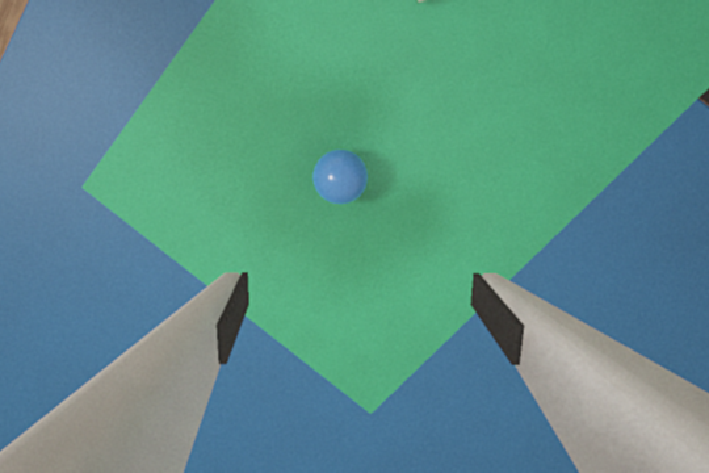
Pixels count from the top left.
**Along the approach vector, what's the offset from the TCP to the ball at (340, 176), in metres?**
That'd be 0.231 metres.

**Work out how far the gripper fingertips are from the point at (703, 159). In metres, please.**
About 0.390 metres from the point at (703, 159).

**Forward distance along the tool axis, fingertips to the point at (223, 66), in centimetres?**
Close to 27.8 centimetres.

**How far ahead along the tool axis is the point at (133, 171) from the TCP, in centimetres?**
Around 28.2 centimetres to go.

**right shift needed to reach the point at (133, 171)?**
Nope

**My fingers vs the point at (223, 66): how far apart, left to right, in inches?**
3.6 inches left, more or less.

